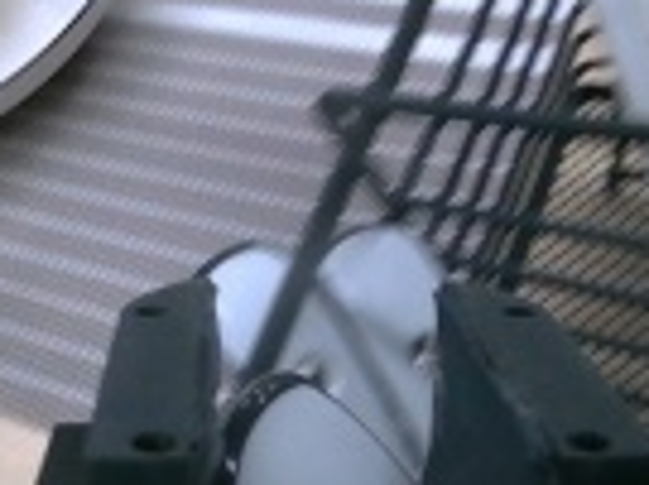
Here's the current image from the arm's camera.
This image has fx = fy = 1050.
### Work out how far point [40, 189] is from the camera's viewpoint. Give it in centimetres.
Approximately 33.1 centimetres.

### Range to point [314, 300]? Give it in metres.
Approximately 0.134 metres.

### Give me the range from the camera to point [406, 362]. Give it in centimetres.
Approximately 13.5 centimetres.

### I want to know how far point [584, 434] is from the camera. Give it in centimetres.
Approximately 7.7 centimetres.

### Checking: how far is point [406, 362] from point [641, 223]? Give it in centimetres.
Approximately 16.2 centimetres.

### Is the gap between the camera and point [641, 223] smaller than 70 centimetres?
Yes.

